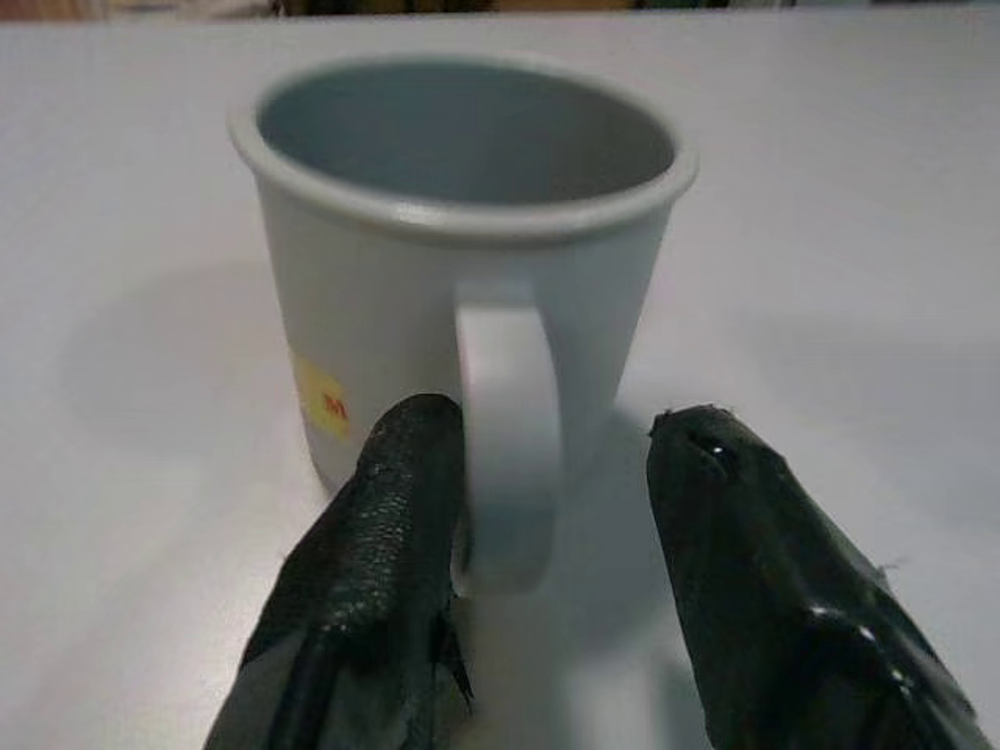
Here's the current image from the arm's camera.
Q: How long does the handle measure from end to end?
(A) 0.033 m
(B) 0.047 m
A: B
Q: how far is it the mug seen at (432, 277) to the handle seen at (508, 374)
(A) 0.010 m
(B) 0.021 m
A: B
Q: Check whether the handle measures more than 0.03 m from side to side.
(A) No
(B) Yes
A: A
